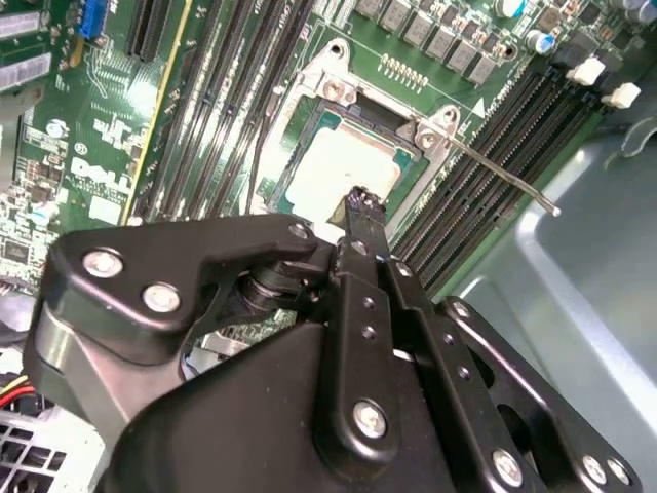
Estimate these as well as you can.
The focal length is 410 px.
**For this image, determine the depth of the thin locking lever at (499, 171). Don't use digits.**
nineteen centimetres

**For this image, determine the depth of the spot at (329, 343). Don't use digits.**
eight centimetres

**For this image, determine the depth of the spot at (571, 456). Don't use digits.**
eight centimetres

**For this image, determine the depth of the spot at (588, 387). Don't use digits.**
fourteen centimetres

**For this image, determine the depth of the spot at (380, 107). Don't use digits.**
seventeen centimetres

